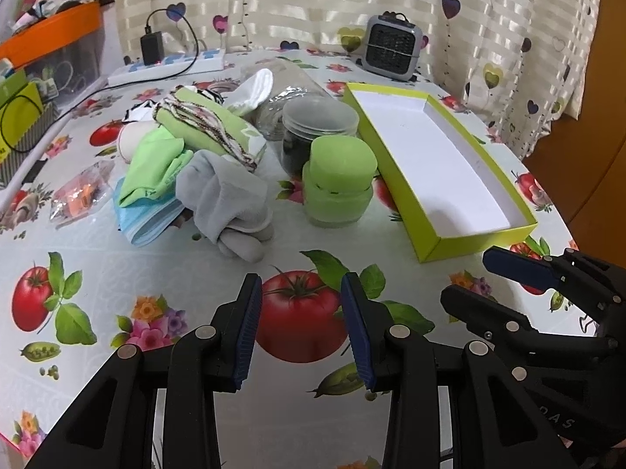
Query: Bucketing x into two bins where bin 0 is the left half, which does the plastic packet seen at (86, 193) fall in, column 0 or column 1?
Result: column 0
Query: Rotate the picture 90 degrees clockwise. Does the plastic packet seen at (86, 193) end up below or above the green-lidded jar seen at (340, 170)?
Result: above
